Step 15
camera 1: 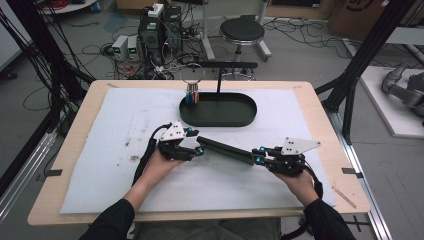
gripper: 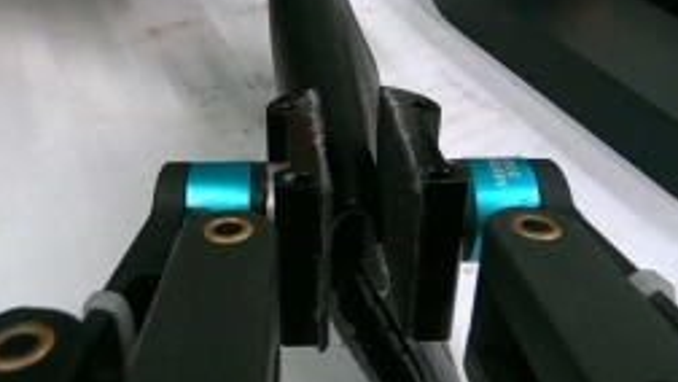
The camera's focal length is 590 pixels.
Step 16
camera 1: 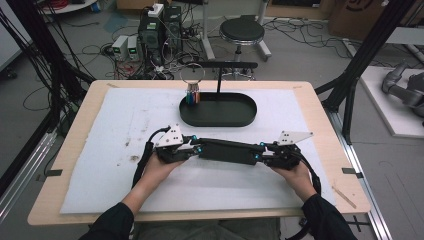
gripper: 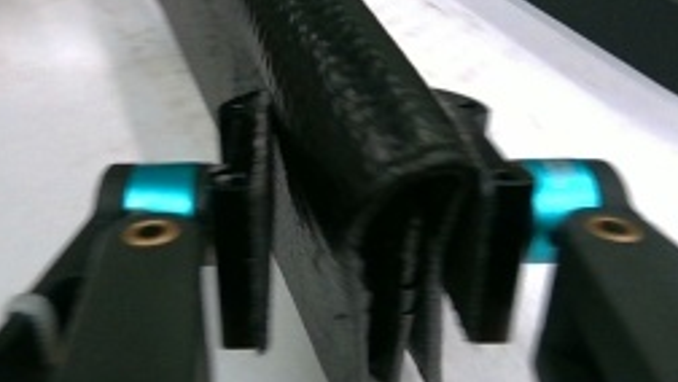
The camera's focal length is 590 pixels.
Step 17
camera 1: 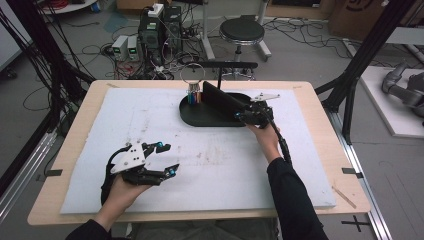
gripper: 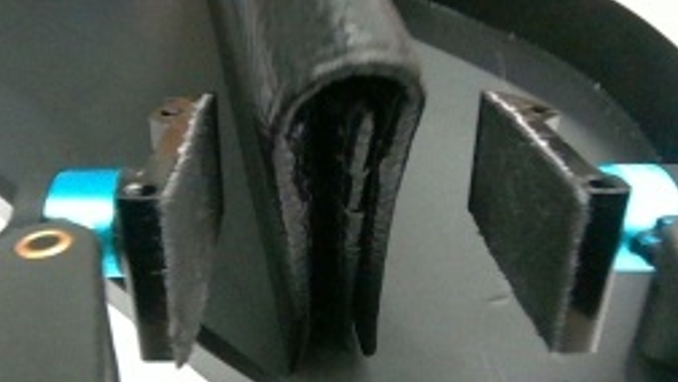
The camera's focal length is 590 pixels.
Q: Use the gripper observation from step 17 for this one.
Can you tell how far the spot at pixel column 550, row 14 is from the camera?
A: Depth: 7 inches.
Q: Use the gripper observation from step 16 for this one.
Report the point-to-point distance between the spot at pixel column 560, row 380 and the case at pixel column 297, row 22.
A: Close to 3 inches.
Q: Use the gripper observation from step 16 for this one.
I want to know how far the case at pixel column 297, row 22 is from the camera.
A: The depth is 4 inches.
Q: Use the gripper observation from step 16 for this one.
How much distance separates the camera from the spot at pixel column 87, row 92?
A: Estimated at 9 inches.
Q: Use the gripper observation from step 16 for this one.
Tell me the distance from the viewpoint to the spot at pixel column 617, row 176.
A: 4 inches.
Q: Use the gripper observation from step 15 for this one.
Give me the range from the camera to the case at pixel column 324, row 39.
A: Approximately 6 inches.
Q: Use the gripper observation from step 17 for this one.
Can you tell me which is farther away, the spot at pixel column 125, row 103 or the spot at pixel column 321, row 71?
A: The spot at pixel column 125, row 103 is the more distant one.
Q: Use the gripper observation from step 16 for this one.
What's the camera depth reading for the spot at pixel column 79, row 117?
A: I'd estimate 8 inches.
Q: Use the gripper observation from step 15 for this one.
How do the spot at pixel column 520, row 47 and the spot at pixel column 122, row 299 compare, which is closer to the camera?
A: The spot at pixel column 122, row 299 is closest.
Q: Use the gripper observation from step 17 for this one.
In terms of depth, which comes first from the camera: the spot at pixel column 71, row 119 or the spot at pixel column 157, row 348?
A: That's the spot at pixel column 157, row 348.
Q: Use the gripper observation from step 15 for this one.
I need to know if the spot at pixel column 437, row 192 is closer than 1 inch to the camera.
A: No.
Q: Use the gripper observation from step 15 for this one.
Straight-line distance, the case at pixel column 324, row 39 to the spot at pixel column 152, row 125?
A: Somewhere around 5 inches.
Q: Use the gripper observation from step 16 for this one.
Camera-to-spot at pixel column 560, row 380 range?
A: Around 3 inches.
